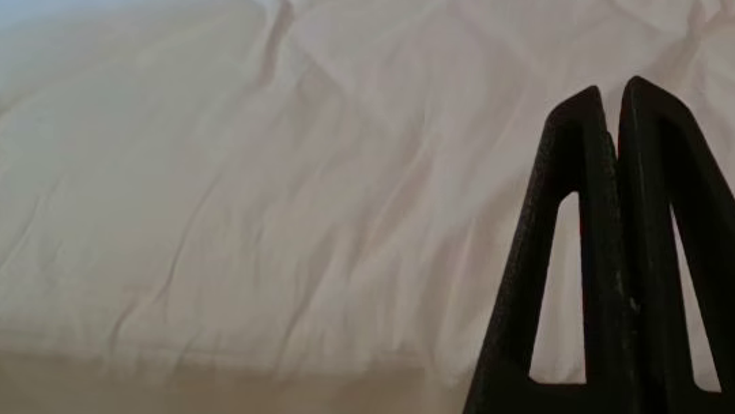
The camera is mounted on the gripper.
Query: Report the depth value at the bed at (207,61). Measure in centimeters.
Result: That's 67.0 centimeters.
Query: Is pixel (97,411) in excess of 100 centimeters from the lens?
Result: no
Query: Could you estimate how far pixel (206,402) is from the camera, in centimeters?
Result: 56.1 centimeters or so.
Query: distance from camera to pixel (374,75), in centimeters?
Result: Estimated at 63.3 centimeters.
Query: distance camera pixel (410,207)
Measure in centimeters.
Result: Close to 54.6 centimeters.
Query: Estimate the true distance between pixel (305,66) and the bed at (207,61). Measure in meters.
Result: About 0.073 meters apart.
